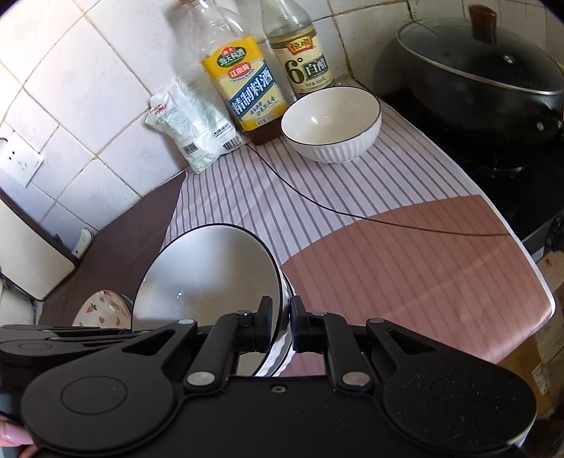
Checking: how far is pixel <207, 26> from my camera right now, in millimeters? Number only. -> 242
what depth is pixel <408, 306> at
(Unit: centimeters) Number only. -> 20.5
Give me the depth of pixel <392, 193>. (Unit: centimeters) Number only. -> 26.1
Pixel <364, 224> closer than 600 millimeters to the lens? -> Yes
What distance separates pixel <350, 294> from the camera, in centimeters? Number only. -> 23.2
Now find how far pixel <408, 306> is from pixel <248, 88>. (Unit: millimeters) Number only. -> 318
